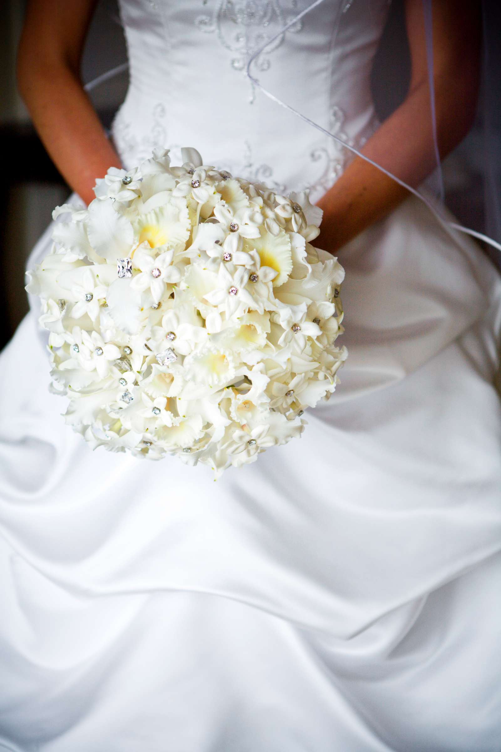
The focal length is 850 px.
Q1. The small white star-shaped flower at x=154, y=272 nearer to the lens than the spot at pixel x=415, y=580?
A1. Yes.

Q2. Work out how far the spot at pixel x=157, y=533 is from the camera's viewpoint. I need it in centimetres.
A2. Its depth is about 93.1 cm.

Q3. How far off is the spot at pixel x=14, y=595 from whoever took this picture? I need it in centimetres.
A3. Roughly 101.5 cm from the viewpoint.

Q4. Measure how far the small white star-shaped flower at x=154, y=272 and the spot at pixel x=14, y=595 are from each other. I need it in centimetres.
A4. 51.4 cm

